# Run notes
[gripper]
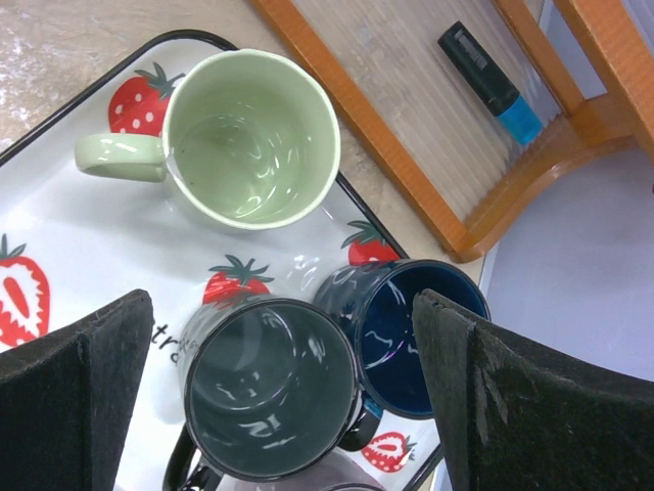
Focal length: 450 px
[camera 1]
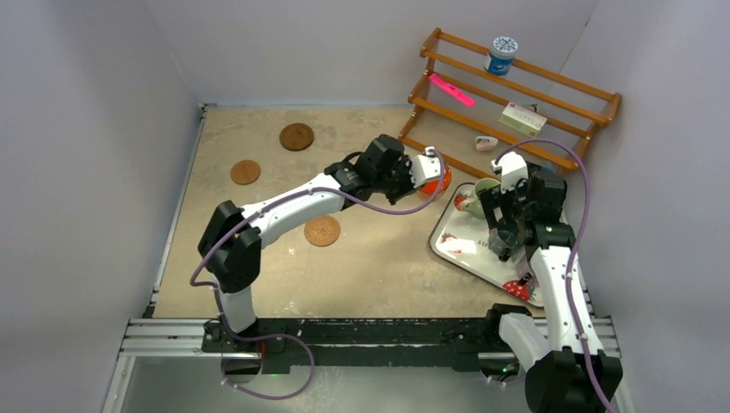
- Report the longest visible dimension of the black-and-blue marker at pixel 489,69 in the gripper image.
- 0.107 m.
